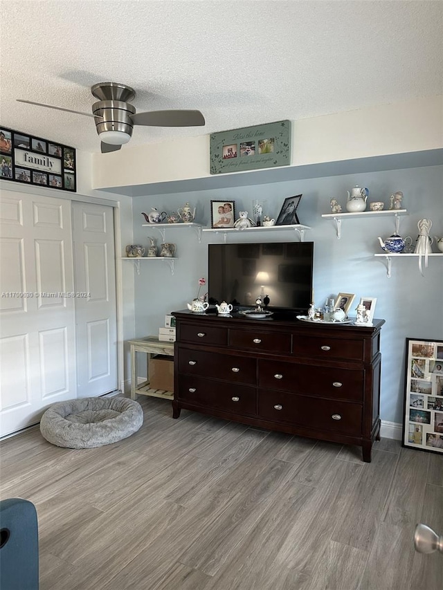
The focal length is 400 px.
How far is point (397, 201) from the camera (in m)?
2.99
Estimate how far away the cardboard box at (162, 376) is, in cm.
408.2
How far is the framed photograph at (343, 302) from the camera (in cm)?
328.8
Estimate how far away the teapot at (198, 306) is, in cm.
362.7
